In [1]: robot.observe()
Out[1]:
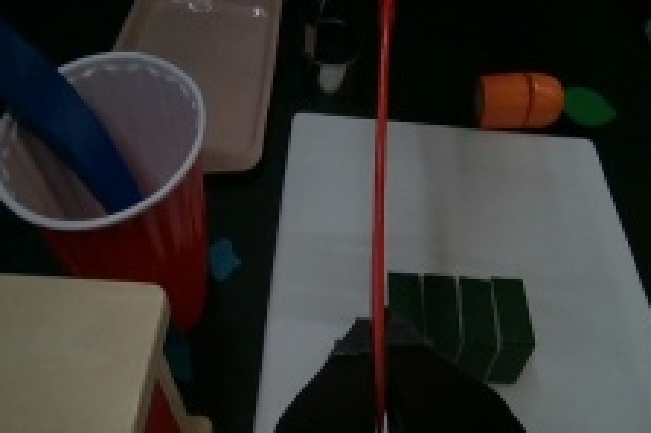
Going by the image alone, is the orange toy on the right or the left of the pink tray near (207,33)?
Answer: right
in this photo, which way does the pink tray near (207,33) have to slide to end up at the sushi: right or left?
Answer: right
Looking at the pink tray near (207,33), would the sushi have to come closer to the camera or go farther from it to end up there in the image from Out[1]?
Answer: farther
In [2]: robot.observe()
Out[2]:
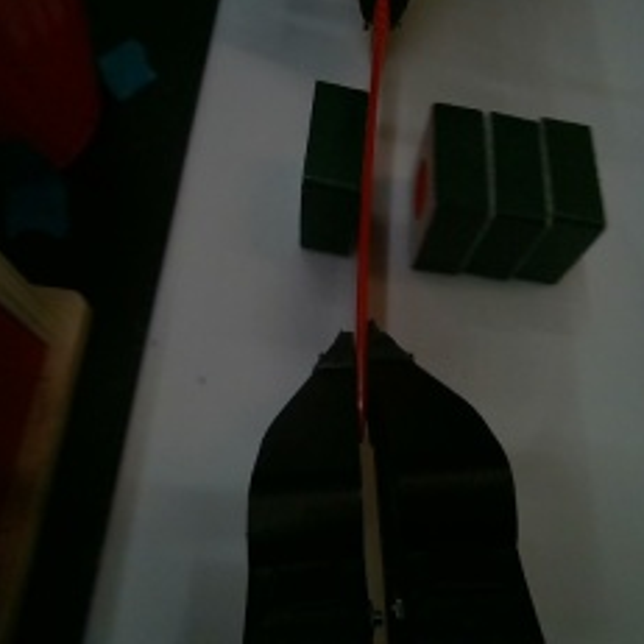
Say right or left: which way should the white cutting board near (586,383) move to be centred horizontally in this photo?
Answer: left
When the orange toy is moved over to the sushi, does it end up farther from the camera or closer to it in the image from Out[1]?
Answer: closer
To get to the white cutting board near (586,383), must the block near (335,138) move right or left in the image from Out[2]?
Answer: right
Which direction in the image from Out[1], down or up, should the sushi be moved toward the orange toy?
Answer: up
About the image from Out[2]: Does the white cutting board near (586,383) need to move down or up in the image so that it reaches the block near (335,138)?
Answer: up
